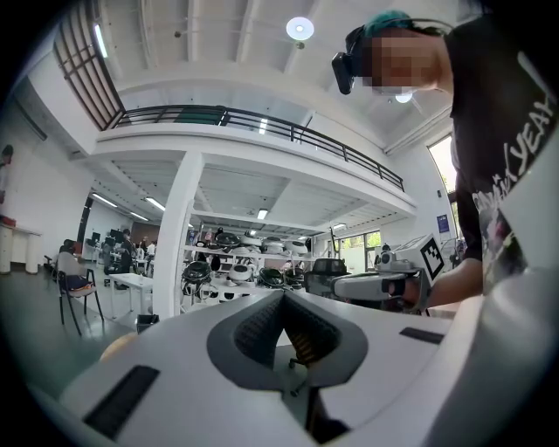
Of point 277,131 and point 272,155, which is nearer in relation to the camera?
point 272,155

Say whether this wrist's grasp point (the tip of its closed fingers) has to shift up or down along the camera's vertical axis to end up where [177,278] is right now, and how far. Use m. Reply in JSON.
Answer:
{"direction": "down", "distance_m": 0.534}

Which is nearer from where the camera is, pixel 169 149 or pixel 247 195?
pixel 169 149

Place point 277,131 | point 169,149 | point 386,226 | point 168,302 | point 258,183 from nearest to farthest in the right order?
point 168,302 < point 169,149 < point 277,131 < point 258,183 < point 386,226

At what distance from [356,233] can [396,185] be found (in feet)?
8.32

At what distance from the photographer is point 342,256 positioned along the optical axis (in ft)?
19.51

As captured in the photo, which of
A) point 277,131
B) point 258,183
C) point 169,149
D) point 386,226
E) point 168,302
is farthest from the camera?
point 386,226

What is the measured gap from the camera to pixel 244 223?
6.042 feet

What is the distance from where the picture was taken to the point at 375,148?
3591 millimetres

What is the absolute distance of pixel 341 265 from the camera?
4.211 feet

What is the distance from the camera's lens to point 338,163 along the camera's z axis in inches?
79.40

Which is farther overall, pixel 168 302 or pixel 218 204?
pixel 218 204

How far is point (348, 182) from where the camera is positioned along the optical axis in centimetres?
210.7

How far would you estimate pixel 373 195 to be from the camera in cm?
230.0

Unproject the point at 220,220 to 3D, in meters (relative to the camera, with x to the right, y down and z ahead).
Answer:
(-0.876, -0.063, 1.786)

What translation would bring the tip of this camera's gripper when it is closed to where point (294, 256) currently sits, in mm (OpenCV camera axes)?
(159, 354, 1565)

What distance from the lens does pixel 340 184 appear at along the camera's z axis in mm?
2056

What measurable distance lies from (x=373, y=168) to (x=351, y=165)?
4.762 feet

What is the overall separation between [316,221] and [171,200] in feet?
14.11

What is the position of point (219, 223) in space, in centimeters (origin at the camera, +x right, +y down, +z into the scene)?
(-97.9, -1.4, 196.6)

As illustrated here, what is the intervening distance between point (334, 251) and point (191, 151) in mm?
2398

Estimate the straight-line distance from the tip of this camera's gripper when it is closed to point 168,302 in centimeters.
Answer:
166.5

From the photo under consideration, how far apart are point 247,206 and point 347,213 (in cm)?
282.6

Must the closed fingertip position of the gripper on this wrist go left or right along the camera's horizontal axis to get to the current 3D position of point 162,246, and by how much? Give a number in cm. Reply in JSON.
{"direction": "left", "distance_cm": 127.1}

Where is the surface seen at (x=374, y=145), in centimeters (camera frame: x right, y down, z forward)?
(319.9, -276.3, 361.8)

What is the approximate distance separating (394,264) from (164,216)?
5.879 ft

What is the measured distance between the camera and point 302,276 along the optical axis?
5.732 ft
